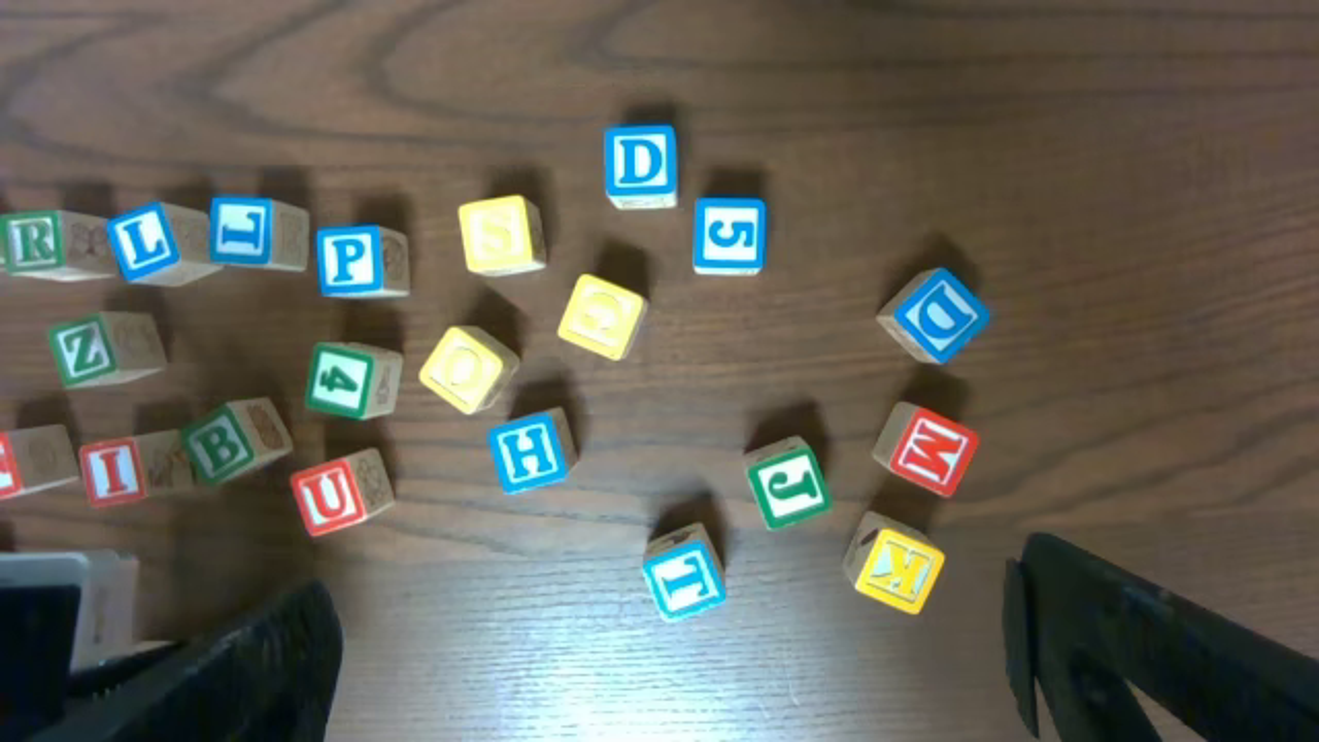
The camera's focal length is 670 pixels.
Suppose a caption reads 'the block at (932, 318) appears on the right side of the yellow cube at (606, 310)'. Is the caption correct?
yes
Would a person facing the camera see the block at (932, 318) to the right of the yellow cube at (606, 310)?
no
